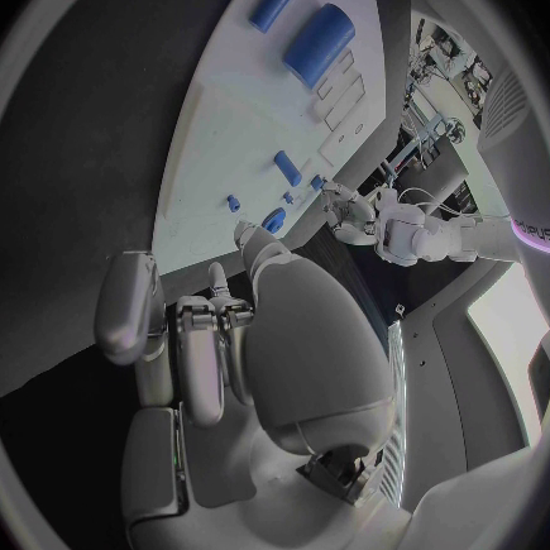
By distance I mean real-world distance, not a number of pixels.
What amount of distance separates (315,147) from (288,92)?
0.123m

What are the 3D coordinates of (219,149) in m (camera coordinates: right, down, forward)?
(-0.048, -0.089, 0.129)

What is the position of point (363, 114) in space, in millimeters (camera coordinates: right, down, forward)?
(156, -223, 223)

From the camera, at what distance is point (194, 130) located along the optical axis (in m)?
0.099

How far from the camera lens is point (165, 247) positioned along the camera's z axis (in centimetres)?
19.0

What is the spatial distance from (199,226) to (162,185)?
0.273 feet

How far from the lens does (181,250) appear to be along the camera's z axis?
22.1 cm

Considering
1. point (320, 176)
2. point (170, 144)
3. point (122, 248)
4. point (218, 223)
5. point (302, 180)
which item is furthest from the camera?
point (320, 176)

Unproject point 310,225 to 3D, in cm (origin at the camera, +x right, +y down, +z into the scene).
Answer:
(14.1, -15.6, 65.4)

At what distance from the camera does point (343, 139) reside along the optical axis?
25.6 cm

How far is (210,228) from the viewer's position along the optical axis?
232 mm

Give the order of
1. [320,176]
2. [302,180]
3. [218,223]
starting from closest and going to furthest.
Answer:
[218,223], [302,180], [320,176]

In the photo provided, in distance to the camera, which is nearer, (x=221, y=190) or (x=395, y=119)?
(x=221, y=190)

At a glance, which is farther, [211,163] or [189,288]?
[189,288]

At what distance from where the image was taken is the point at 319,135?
0.222 meters

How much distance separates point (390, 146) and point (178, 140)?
705mm

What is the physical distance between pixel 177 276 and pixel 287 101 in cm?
27.2

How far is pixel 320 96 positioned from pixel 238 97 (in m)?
0.103

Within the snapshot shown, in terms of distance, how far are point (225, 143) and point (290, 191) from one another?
0.656ft

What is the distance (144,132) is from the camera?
3.42 inches

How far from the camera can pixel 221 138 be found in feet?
0.398

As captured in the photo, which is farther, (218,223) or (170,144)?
(218,223)

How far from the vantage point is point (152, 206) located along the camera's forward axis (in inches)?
5.55
